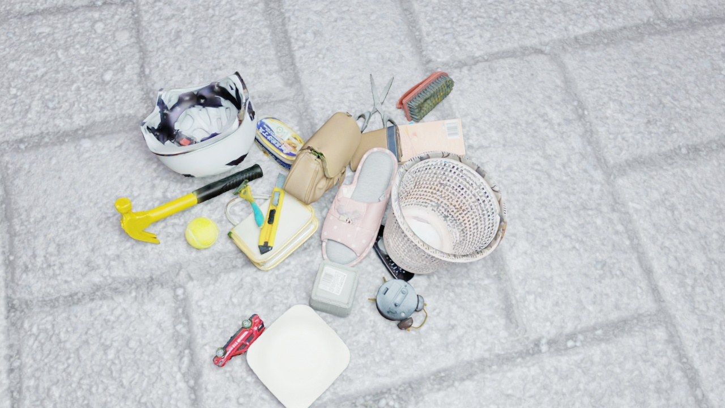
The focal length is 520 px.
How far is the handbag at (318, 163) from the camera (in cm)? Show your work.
Edges: (351, 115), (300, 200)
Actual span ≈ 20.5 cm
Apparent span = √((351 - 300)² + (200 - 115)²) = 99 px
Depth = focal length × actual span / apparent span = 520 × 20.5 / 99 = 107.7 cm
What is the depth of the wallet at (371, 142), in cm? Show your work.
Edges: (350, 160), (401, 150)
Actual span ≈ 11.4 cm
Apparent span = √((401 - 350)² + (160 - 150)²) = 52 px
Depth = focal length × actual span / apparent span = 520 × 11.4 / 52 = 114.0 cm
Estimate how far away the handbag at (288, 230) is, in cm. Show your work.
Edges: (229, 231), (316, 231)
Actual span ≈ 18.3 cm
Apparent span = 316 - 229 = 87 px
Depth = focal length × actual span / apparent span = 520 × 18.3 / 87 = 109.4 cm
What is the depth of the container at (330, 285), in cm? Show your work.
Edges: (341, 264), (328, 313)
Actual span ≈ 10.0 cm
Apparent span = √((341 - 328)² + (313 - 264)²) = 51 px
Depth = focal length × actual span / apparent span = 520 × 10.0 / 51 = 102.0 cm
